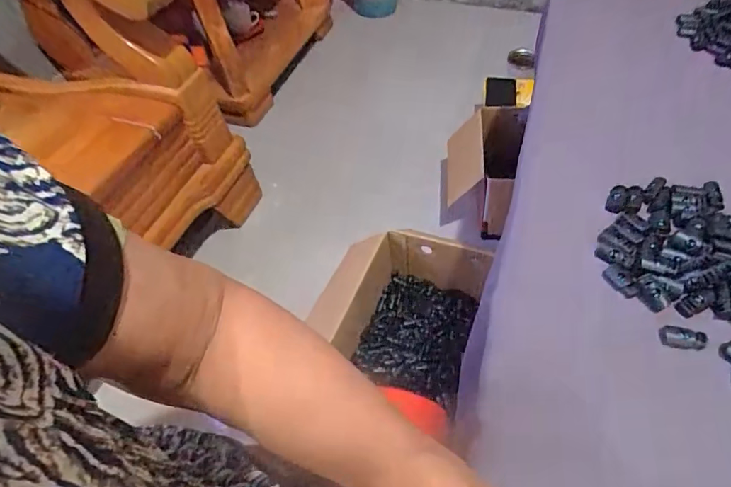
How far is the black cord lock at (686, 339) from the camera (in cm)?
33.7
